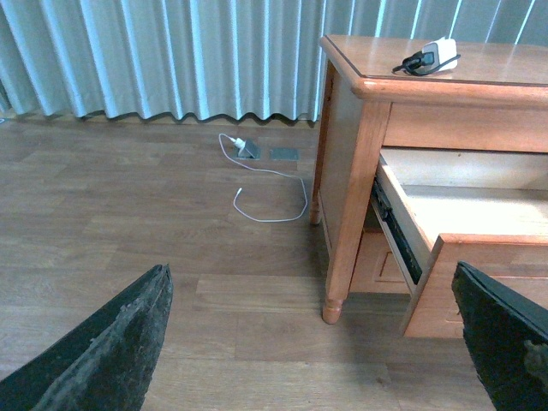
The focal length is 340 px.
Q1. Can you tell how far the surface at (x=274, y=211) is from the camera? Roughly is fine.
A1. 1.08 m

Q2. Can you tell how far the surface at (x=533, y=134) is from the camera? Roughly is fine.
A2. 0.46 m

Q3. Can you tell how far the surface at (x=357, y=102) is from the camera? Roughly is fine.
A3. 0.47 m

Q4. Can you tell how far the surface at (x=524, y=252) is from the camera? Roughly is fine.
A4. 0.31 m

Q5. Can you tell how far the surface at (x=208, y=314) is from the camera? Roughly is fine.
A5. 0.74 m

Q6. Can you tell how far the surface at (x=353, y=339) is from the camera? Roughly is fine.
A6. 0.69 m

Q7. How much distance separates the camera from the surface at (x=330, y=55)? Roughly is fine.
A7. 0.61 m

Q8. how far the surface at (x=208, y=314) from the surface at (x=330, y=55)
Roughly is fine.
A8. 0.57 m

